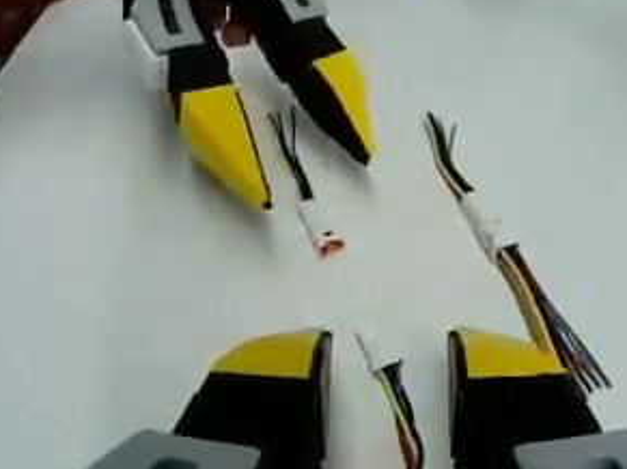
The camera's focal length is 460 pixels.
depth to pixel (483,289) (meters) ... 0.161
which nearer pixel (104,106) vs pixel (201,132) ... pixel (201,132)
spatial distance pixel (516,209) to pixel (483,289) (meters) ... 0.049
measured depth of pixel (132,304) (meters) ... 0.163
